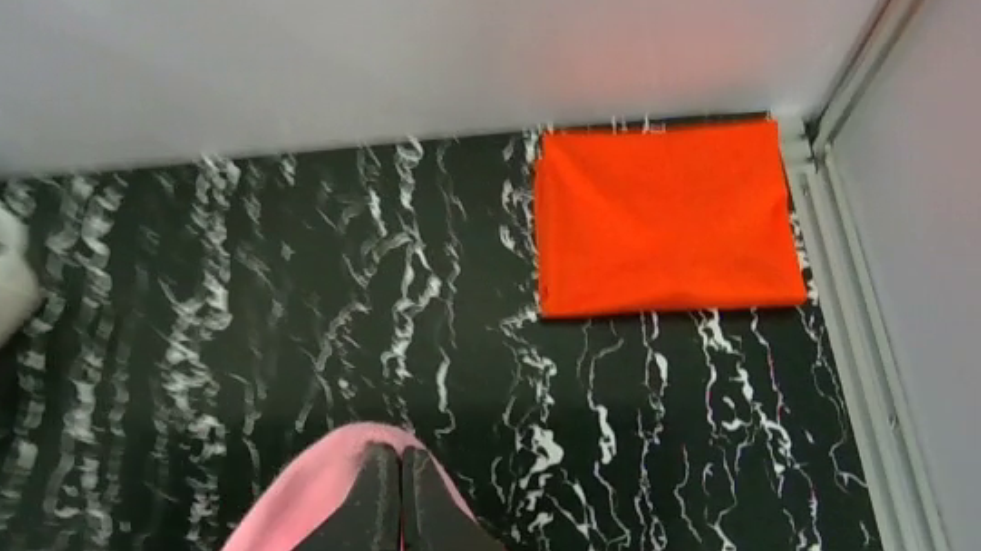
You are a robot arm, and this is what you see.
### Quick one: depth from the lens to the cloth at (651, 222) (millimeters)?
I'd say 669 millimeters.

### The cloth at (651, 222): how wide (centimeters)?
23.1 centimeters

